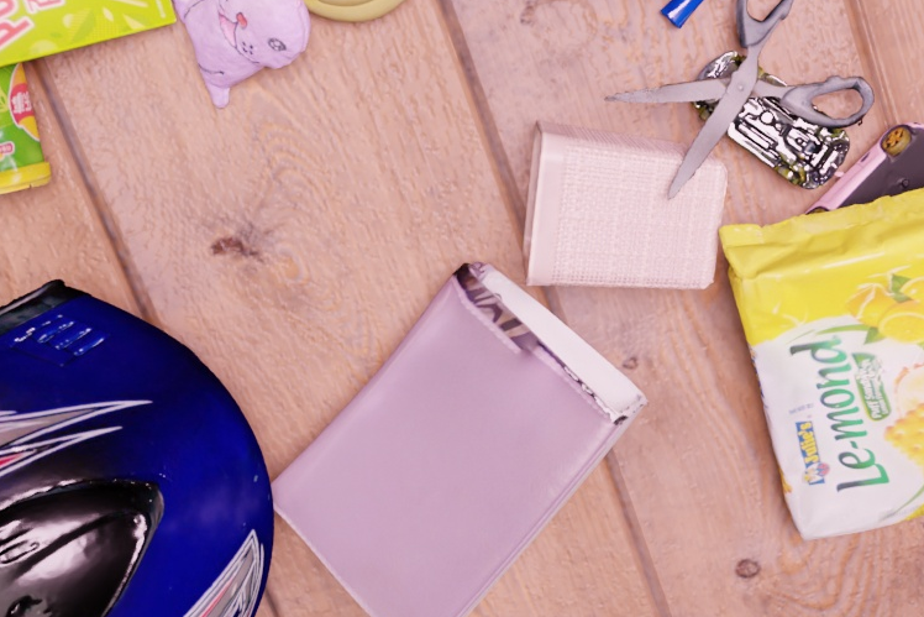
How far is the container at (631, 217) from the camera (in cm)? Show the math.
Edge pixels: (526, 205), (724, 205)
Actual size ~ 12.0 cm
Size in pixels = 724 - 526 = 198 px
Focal length ~ 1130 px
Depth = focal length * actual size / size in pixels = 1130 * 12.0 / 198 = 68.5 cm
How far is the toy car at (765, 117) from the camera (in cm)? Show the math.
Edge pixels: (700, 71), (837, 172)
Actual size ~ 10.7 cm
Size in pixels = sqrt((837 - 700)**2 + (172 - 71)**2) = 170 px
Depth = focal length * actual size / size in pixels = 1130 * 10.7 / 170 = 71.1 cm
